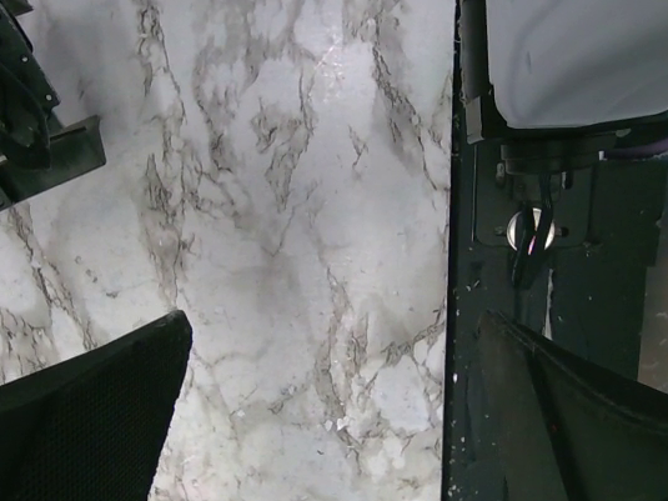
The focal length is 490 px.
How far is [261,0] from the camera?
12.46 inches

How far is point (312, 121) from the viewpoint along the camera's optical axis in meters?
0.326

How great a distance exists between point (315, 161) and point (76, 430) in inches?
10.32

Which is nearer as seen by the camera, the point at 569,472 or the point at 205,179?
the point at 569,472

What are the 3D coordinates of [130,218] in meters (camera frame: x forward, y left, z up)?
(0.363, 0.147, 0.024)

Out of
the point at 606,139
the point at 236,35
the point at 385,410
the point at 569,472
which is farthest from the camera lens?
the point at 385,410

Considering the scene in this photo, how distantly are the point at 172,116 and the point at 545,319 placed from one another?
0.288 m

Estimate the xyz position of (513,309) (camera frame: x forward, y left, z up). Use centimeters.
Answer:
(32.5, -12.2, -4.0)

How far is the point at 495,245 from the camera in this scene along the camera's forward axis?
1.033ft

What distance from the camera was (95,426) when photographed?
3.67 inches

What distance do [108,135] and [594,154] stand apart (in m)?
0.313

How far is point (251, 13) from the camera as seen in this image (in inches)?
12.56

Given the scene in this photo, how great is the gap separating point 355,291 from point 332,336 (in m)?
0.038

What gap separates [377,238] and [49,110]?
20.4 centimetres

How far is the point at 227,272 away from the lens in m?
0.358

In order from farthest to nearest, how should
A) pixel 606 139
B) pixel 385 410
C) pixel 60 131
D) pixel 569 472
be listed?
pixel 385 410, pixel 60 131, pixel 606 139, pixel 569 472

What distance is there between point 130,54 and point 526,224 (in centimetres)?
28.8

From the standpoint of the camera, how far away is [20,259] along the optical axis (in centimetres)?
38.7

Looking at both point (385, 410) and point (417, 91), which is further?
point (385, 410)

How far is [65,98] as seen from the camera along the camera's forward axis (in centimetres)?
35.4

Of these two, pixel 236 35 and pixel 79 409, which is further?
pixel 236 35

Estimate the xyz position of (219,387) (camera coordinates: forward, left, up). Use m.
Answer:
(0.378, 0.087, -0.105)

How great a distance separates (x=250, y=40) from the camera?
32.3 centimetres
